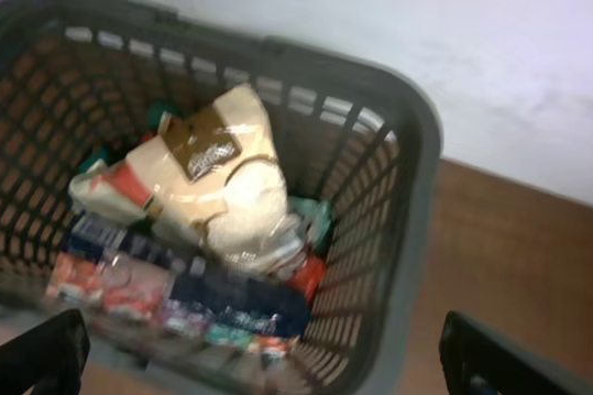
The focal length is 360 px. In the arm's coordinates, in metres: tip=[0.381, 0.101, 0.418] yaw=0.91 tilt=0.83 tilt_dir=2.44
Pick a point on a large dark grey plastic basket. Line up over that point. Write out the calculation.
Large dark grey plastic basket: at (46, 89)
Where the gripper would land: (255, 343)
Gap right in the image ≈ -0.242 m
Gap up in the image ≈ 0.264 m
Image right, in the arm's axes = (cos(yaw), sin(yaw)) = (cos(0.91), sin(0.91)) = (0.614, 0.790)
Image up, in the arm's axes = (-sin(yaw), cos(yaw)) = (-0.790, 0.614)
Move = gap right × image right + gap up × image up = -0.242 × (0.614, 0.790) + 0.264 × (-0.790, 0.614) = (-0.357, -0.029) m
Target = tip + move = (0.381, 0.101) + (-0.357, -0.029) = (0.024, 0.072) m
Distance to move = √((-0.357)² + (-0.029)²) = 0.358 m
Lined up before moving (within 0.02 m)? 0.358 ≥ 0.02, so no
